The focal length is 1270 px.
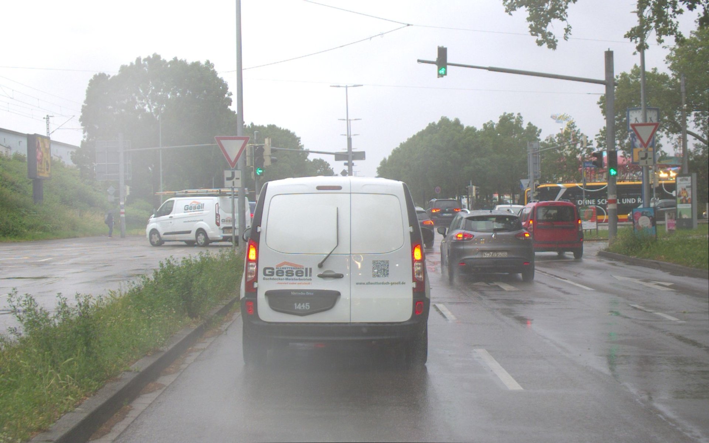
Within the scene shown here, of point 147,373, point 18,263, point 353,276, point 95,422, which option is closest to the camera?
point 95,422

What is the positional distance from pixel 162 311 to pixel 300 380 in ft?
7.56

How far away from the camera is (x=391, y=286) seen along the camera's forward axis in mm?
11070

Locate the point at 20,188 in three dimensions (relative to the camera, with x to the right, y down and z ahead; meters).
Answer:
(-19.99, -1.73, 76.26)

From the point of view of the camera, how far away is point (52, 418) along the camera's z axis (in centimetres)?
778

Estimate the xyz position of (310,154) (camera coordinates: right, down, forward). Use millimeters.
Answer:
(-366, -543, 11026)

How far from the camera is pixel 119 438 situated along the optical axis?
8.28m

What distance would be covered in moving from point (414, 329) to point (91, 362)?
3032mm

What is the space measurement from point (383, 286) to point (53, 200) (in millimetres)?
68942

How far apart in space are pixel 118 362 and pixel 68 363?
630mm

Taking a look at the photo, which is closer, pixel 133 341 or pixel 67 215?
pixel 133 341

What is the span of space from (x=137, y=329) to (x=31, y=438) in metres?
5.89

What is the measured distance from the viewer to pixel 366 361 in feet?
36.3

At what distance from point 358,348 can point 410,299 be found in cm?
62

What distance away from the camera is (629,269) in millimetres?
29219

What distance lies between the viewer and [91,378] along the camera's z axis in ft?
30.5

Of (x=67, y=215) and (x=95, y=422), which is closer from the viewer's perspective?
(x=95, y=422)

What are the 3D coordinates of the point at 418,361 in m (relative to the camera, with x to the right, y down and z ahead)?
(0.58, 1.26, 11.12)

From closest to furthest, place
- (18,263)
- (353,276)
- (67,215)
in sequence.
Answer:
(353,276) → (18,263) → (67,215)

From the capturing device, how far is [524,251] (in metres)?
24.5

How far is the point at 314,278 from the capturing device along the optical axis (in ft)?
36.3

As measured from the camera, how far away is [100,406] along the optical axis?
28.1 feet

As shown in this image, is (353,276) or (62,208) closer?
(353,276)
